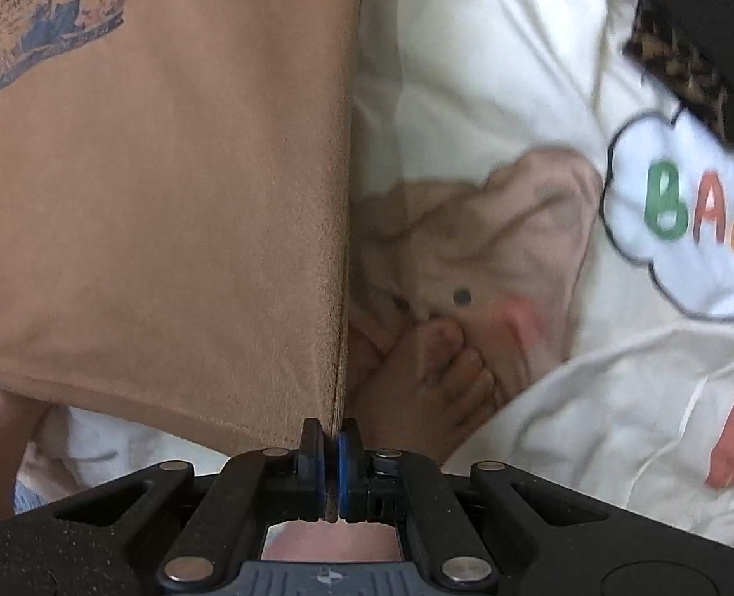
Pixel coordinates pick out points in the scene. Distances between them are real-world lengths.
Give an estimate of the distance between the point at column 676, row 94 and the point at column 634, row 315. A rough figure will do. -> From the point at column 676, row 94 to the point at column 634, row 315 it is 0.13m.
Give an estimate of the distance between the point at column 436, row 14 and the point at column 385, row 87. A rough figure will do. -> From the point at column 436, row 14 to the point at column 385, row 87 it is 0.05m.
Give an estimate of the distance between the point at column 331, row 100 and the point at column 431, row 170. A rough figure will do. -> From the point at column 331, row 100 to the point at column 431, row 170 it is 0.09m.
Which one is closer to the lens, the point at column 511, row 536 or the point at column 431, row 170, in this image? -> Of the point at column 431, row 170 and the point at column 511, row 536, the one nearer the lens is the point at column 511, row 536.
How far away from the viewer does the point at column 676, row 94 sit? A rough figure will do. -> The distance between the lens and the point at column 676, row 94 is 0.20m.
